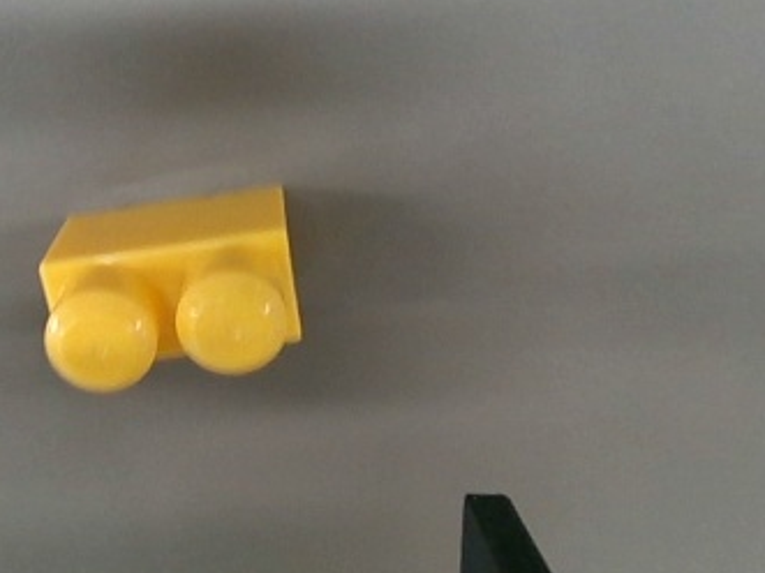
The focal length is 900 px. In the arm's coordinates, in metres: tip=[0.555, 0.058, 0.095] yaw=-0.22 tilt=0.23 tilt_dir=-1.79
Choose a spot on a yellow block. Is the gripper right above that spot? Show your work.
Yellow block: pixel (167, 280)
Where the gripper would land: (216, 354)
Offset right in the image ≈ -0.013 m
Offset up in the image ≈ 0.013 m
Image right, in the arm's axes = (cos(yaw), sin(yaw)) = (cos(-0.22), sin(-0.22)) = (0.976, -0.218)
Image up, in the arm's axes = (-sin(yaw), cos(yaw)) = (0.218, 0.976)
Move = offset right × image right + offset up × image up = -0.013 × (0.976, -0.218) + 0.013 × (0.218, 0.976) = (-0.010, 0.016) m
New position = tip + move = (0.555, 0.058) + (-0.010, 0.016) = (0.545, 0.074) m
Distance to move = √((-0.010)² + 0.016²) = 0.019 m
Lined up (within 0.02 m)? 0.019 < 0.02, so yes
